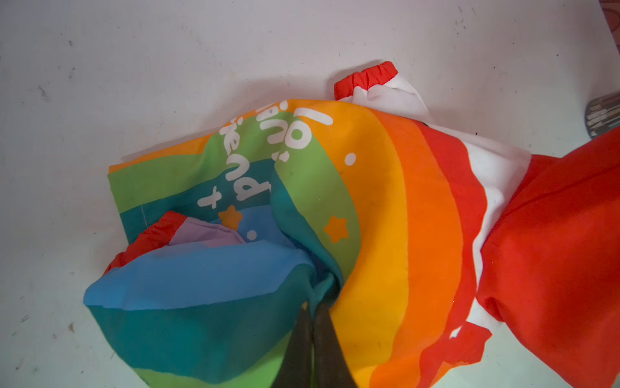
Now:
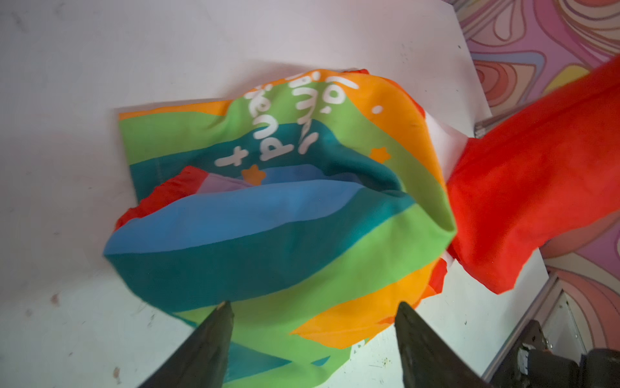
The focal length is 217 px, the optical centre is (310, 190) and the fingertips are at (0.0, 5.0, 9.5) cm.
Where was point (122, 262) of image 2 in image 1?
[96, 314]
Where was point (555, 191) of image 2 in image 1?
out of view
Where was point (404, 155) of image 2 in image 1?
[356, 238]
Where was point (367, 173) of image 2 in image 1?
[313, 253]
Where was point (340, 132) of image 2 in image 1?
[296, 188]
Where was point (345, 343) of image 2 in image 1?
out of view
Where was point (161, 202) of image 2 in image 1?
[137, 252]
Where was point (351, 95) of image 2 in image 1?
[321, 134]
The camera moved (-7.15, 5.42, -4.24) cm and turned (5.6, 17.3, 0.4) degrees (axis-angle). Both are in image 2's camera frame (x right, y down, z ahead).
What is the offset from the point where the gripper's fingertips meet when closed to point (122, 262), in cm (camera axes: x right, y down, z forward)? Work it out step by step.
Same point in image 1: (96, 314)
Lens distortion: small
With the camera's turn undone = (96, 314) rotated by (-5.6, -17.3, -0.4) degrees = (-131, 427)
Parallax in x = -131 - 122 = -253 px
Pixels from centre = -131 - 310 = -441 px
Depth = (focal length × move right - pixels from centre × move ahead) / parallax = (217 × (-7.15) - (-441) × (-4.24)) / (-253) = (-1551.55 - 1869.84) / (-253) = -3421.39 / (-253) = 13.5 cm
Right of the camera ≈ -11.7 cm
Down from the camera ≈ 4.2 cm
Offset = (right, down, depth) - fingertips = (-11.7, 4.2, 13.5) - (0.0, 5.0, 9.5) = (-11.7, -0.8, 4.0) cm
Would the fingertips close on that exact spot? no
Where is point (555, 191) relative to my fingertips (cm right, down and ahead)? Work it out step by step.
Same point in image 1: out of view, so can't triangulate
Depth by eye ≈ 18.6 cm
Right of the camera = (x - centre x) × depth / focal length = (555 - 310) × 18.6 / 217 = 21.0 cm
Down from the camera = (y - centre y) × depth / focal length = (191 - 190) × 18.6 / 217 = 0.1 cm
Offset = (right, down, depth) - fingertips = (21.0, 0.1, 18.6) - (0.0, 5.0, 9.5) = (21.0, -4.9, 9.1) cm
Would the fingertips close on that exact spot? no
